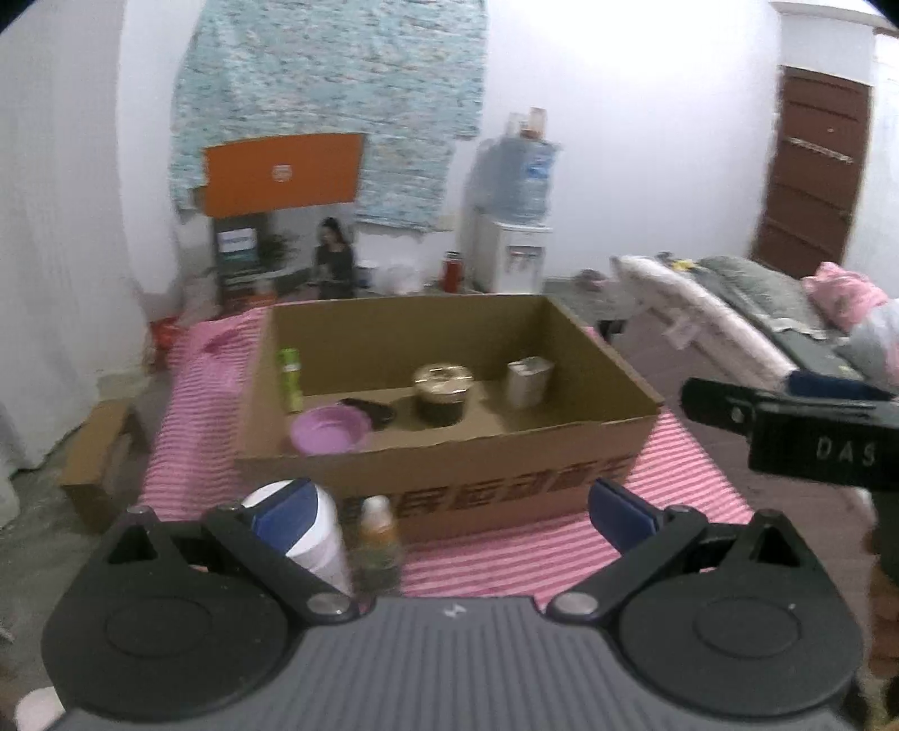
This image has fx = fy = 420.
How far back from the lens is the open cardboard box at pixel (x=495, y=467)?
The depth is 277 millimetres.
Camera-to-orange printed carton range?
About 1084 millimetres.
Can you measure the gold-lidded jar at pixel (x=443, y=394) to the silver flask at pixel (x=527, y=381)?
I'd say 97 millimetres.
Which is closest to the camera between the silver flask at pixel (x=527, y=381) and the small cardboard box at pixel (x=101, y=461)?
the silver flask
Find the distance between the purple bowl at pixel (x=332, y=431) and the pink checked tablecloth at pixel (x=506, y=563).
roughly 209 millimetres
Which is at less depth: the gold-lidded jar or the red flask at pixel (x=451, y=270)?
The gold-lidded jar is in front.
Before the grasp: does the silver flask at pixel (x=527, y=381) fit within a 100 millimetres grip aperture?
Yes.
